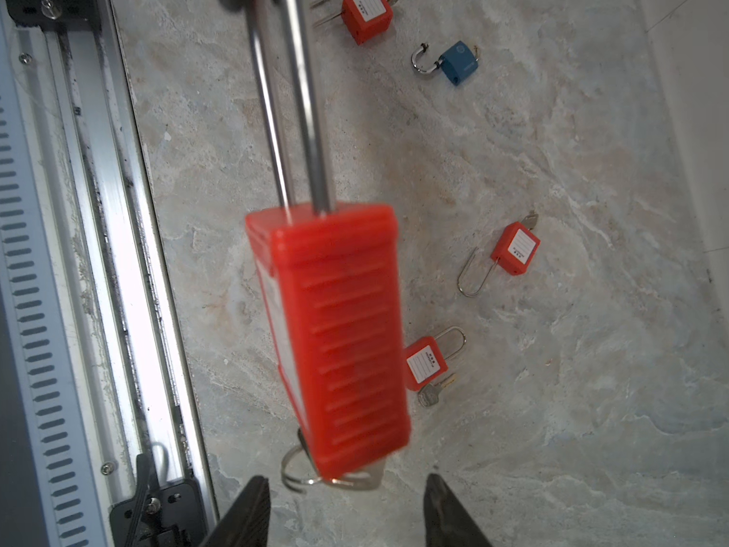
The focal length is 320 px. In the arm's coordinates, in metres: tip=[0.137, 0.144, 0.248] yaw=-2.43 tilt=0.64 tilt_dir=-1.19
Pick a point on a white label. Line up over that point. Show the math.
White label: at (423, 363)
Spot straight below the gripper: (278, 396)
Error right in the image ≈ 0.150 m
Error up in the image ≈ 0.029 m
Image right, in the arm's axes = (cos(yaw), sin(yaw)) = (cos(-2.43), sin(-2.43)) = (-0.757, -0.653)
Image up, in the arm's axes = (-sin(yaw), cos(yaw)) = (0.653, -0.757)
Move = error right × image right + error up × image up = 0.150 × (-0.757, -0.653) + 0.029 × (0.653, -0.757) = (-0.095, -0.120) m
Target = tip + move = (0.137, 0.144) + (-0.095, -0.120) = (0.042, 0.024) m
Length of the move = √((-0.095)² + (-0.120)²) = 0.153 m
Already lined up (within 0.02 m)? 0.153 ≥ 0.02, so no
